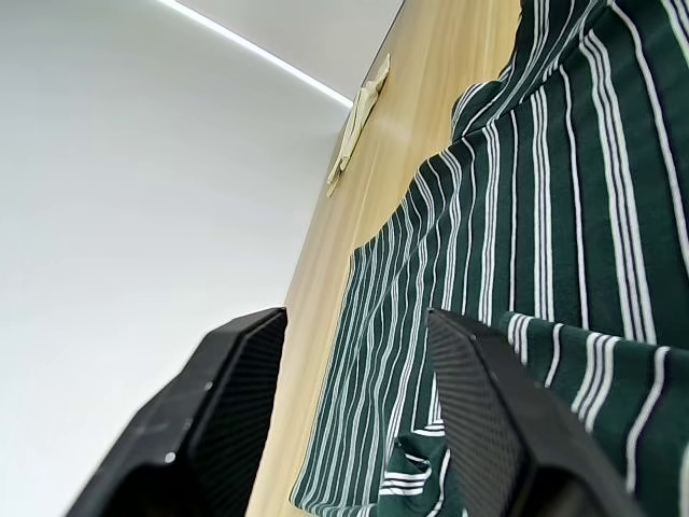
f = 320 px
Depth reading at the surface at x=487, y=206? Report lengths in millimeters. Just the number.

197

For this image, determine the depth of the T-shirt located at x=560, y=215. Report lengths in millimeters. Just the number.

144

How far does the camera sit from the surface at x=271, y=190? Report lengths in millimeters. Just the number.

830

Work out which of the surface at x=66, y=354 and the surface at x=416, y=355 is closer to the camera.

surface at x=416, y=355

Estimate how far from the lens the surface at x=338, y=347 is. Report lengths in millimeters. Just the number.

378

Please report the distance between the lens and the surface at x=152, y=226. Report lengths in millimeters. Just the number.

691

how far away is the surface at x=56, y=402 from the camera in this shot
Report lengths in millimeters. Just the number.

546

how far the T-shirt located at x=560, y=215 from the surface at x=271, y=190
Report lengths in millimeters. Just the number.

769

